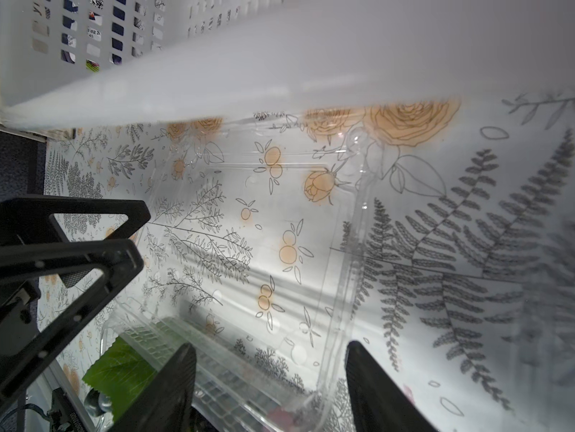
Operator: How far vertically does the green leaf at [121, 372] sit from the gripper's forward line, in the gripper's own frame?
Robot: Down 6.4 cm.
Operator: Horizontal alignment with the green leaf at [121, 372] requires moving which way, left or right?
Robot: Left.
Operator: What's the along-axis gap between the gripper tips and the green leaf at [121, 372]?
Robot: About 3.4 cm.
